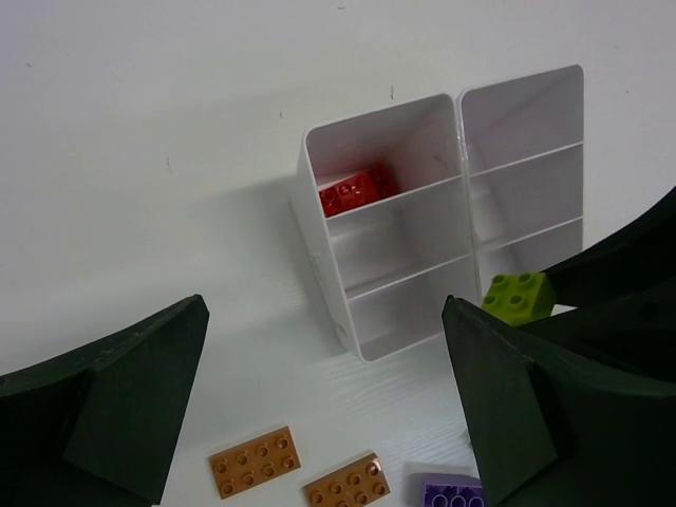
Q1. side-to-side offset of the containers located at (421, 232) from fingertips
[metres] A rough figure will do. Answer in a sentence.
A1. Taken left-right from the claw, the containers located at (421, 232) is located 0.07 metres right.

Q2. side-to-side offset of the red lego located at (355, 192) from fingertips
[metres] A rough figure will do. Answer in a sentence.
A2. Taken left-right from the claw, the red lego located at (355, 192) is located 0.02 metres right.

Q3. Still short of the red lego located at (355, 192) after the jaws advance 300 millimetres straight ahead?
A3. No.

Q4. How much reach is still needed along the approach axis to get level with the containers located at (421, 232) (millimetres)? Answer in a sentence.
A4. Moving straight along its axis, the tool tip reaches the level of the containers located at (421, 232) after 150 millimetres.

